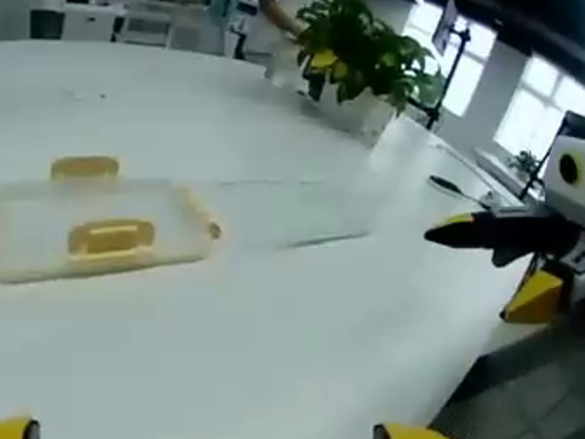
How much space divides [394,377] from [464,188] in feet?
2.88

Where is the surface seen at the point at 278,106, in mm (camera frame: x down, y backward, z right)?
(-256, -810, -24)

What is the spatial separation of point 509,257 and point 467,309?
0.13m

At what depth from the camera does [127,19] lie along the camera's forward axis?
7.943ft

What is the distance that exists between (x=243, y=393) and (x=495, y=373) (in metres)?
0.28

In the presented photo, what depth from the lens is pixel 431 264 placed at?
45.2cm

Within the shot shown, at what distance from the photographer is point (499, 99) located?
489.7 centimetres

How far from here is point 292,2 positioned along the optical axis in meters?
1.45

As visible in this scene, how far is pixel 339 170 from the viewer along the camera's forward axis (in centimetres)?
59.1

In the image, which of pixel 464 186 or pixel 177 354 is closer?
pixel 177 354

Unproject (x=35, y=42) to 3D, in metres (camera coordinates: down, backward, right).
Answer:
(-0.522, -0.744, -0.665)

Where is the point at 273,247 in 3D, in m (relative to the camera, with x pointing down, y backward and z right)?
(0.025, -0.330, -0.017)

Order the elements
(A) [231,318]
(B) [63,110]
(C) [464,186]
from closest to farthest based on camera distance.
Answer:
(A) [231,318] → (B) [63,110] → (C) [464,186]

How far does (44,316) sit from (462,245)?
0.32 meters

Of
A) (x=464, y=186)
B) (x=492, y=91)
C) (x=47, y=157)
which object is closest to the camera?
(x=47, y=157)

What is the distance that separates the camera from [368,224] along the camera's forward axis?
0.46 m

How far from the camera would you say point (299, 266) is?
32.3 cm

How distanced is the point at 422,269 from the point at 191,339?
31.3 centimetres

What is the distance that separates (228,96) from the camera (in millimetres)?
737

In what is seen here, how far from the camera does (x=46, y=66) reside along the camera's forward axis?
1.846ft

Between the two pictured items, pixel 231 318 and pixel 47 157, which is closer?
pixel 231 318

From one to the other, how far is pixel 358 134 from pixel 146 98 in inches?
19.73

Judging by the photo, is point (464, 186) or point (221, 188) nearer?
point (221, 188)
